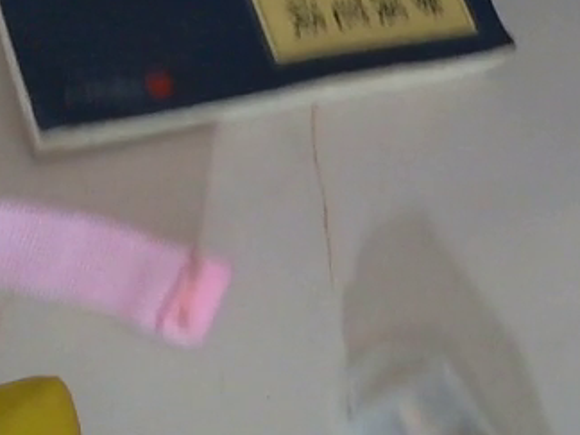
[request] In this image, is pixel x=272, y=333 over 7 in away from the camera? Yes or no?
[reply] yes
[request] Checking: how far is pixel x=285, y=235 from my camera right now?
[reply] Depth: 23.5 cm.
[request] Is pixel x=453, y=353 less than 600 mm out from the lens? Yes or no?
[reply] yes
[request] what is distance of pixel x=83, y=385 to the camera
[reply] Approximately 20.4 cm.
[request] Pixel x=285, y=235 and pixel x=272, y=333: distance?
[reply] Roughly 3.2 cm.
